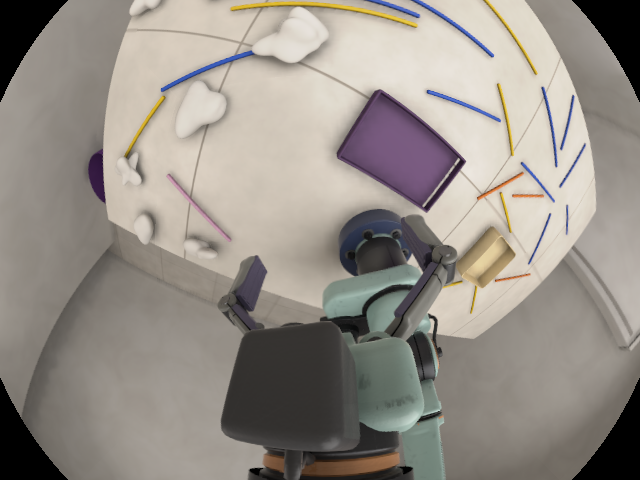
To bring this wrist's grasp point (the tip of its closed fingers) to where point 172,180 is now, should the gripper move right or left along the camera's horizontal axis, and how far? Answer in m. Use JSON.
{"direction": "left", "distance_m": 0.327}

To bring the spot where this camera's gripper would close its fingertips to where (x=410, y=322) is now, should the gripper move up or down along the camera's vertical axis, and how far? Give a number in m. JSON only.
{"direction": "down", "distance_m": 0.025}

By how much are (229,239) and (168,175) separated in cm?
21.0

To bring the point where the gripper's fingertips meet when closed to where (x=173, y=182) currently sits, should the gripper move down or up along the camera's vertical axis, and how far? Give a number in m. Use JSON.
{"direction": "up", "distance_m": 0.129}

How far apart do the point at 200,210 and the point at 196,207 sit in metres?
0.012

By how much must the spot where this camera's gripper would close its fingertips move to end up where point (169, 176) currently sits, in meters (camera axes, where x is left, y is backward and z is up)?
(0.333, -0.230, 0.142)

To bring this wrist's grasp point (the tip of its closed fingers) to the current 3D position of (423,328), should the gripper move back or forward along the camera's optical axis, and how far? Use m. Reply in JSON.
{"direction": "forward", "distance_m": 0.139}

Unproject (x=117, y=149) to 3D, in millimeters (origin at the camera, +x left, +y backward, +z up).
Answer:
(494, -305, 221)

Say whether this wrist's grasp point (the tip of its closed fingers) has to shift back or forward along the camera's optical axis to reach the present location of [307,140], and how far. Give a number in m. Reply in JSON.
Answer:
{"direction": "forward", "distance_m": 0.214}

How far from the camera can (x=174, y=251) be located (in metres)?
0.499

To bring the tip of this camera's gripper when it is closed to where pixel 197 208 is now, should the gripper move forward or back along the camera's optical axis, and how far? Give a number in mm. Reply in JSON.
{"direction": "forward", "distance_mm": 281}

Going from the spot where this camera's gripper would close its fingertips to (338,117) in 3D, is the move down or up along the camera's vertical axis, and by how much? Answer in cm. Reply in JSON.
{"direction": "up", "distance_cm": 21.5}

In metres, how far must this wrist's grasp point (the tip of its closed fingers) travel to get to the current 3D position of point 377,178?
0.269

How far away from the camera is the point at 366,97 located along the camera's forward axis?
294 millimetres

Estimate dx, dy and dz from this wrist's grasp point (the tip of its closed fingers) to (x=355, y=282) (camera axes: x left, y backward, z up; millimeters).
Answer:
(-51, -196, -64)

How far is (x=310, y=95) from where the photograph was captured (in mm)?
294

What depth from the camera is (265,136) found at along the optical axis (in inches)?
13.22

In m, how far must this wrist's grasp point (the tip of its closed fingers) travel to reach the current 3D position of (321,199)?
0.299

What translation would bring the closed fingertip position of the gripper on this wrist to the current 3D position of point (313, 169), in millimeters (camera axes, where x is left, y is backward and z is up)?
(18, -248, 136)
